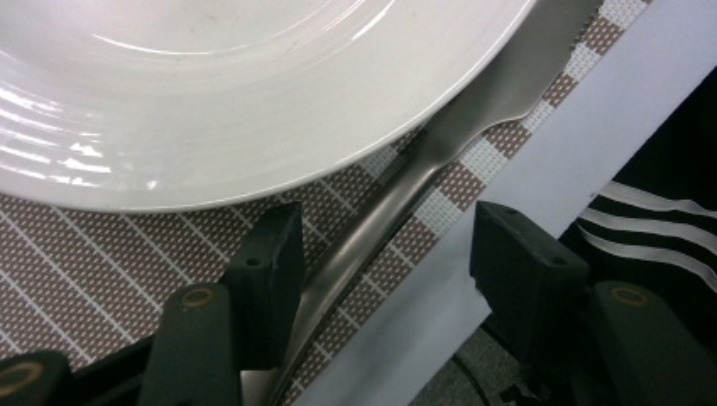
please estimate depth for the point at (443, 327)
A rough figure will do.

5in.

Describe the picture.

Dark gripper fingers are positioned around the handle of a metal knife lying beside a shiny white plate on a brown and white woven placemat.

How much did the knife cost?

The photo can't show what the knife cost.

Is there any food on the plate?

No, none is visible.

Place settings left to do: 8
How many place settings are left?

There are 8 place settings left to do.

